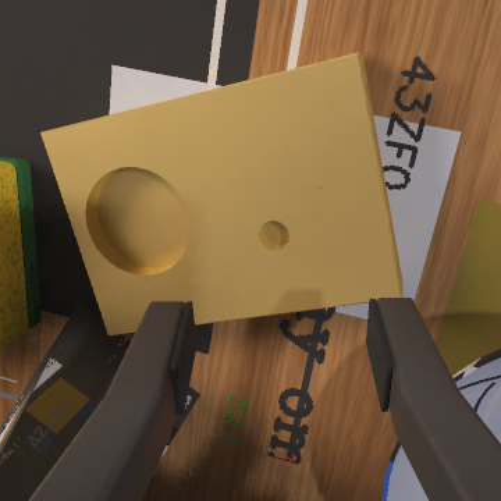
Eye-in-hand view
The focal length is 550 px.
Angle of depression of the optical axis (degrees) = 67
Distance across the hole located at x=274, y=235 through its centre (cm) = 0.9
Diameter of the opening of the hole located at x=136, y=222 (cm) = 3.2
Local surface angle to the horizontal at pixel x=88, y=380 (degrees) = 90
